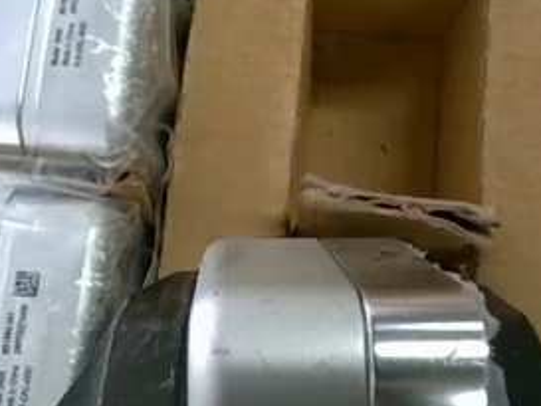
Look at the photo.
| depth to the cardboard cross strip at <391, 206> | 99 millimeters. |
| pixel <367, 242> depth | 92 millimeters. |
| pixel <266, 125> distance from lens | 111 millimeters. |
